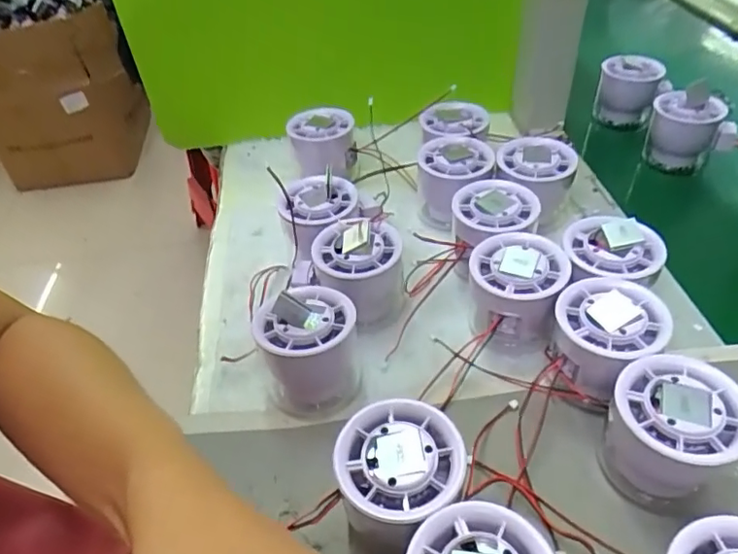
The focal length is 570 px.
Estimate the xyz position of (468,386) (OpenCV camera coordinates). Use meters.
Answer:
(0.060, 0.065, 0.341)

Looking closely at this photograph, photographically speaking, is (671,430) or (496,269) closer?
(671,430)

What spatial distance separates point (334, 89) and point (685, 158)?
1.050 feet

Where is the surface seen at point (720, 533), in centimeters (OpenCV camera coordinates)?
(13.5, 9.8, 21.9)

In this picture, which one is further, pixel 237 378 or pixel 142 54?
pixel 142 54

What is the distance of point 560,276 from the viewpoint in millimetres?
330

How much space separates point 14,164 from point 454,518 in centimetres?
254.1

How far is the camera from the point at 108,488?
0.211m

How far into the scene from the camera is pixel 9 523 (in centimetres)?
38.4

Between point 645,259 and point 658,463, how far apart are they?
0.391 feet

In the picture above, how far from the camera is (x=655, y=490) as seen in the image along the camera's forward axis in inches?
10.96

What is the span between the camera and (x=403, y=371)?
363 millimetres

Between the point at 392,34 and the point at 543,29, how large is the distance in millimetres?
395

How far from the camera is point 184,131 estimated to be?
0.602 metres

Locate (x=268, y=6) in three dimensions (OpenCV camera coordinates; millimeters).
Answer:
(-65, -176, 369)

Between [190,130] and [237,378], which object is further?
[190,130]

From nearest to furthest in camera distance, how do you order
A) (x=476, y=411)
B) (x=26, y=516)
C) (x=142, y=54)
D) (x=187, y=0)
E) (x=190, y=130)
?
(x=476, y=411) < (x=26, y=516) < (x=187, y=0) < (x=142, y=54) < (x=190, y=130)

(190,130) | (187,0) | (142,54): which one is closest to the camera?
(187,0)

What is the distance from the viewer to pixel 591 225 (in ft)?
1.182

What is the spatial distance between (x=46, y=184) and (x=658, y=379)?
2.554 meters

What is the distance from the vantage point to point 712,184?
51.3 cm

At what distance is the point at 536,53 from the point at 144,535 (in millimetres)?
686

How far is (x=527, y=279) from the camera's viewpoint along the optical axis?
33.1 centimetres
